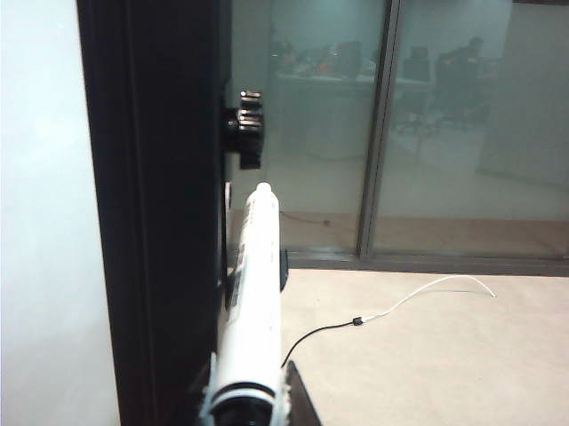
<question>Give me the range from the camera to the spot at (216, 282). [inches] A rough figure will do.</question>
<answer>Close to 5 inches.</answer>
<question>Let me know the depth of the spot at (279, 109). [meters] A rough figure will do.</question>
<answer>The camera is 1.68 meters from the spot at (279, 109).</answer>
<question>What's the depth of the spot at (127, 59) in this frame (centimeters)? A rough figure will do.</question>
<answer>It's about 10 centimeters away.</answer>
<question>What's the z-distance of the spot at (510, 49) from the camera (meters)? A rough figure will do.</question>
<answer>The depth is 1.60 meters.</answer>
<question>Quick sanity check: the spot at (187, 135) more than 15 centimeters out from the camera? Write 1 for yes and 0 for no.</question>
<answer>0</answer>
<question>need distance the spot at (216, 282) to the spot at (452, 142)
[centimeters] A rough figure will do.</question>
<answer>Roughly 180 centimeters in a straight line.</answer>
